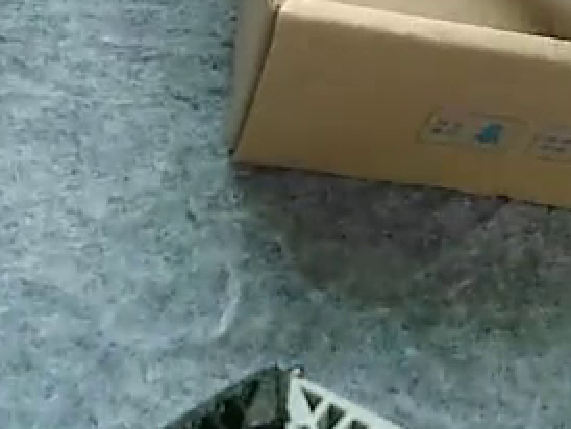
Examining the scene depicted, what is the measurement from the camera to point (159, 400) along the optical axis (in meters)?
0.17

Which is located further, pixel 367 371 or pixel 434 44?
pixel 367 371

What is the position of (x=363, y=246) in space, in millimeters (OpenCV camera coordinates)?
(16, 7, 189)

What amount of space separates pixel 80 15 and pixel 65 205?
4.4 cm

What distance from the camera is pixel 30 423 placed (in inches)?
6.47

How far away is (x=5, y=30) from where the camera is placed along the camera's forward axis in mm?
197

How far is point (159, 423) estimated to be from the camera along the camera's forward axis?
16.8 centimetres

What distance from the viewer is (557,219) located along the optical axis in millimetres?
200

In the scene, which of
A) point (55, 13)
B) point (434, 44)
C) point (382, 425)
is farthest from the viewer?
point (55, 13)

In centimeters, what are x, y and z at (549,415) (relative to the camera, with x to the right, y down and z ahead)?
(5.2, 3.9, 18.0)

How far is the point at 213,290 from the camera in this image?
0.18 metres

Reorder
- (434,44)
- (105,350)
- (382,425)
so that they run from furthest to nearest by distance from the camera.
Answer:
(105,350)
(434,44)
(382,425)

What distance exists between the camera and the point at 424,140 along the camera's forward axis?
179mm

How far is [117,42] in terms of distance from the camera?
20.0cm

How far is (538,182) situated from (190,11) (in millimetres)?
83

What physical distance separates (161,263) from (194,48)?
0.05 metres

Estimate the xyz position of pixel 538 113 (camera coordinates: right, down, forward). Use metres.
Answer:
(0.045, -0.018, 0.167)

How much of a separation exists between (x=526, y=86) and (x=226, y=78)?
0.07 metres

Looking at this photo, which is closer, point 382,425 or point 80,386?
point 382,425

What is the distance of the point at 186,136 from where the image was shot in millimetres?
193

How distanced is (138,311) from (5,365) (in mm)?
25

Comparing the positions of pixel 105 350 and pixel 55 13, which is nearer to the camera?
pixel 105 350

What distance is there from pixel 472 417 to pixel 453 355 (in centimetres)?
1.3
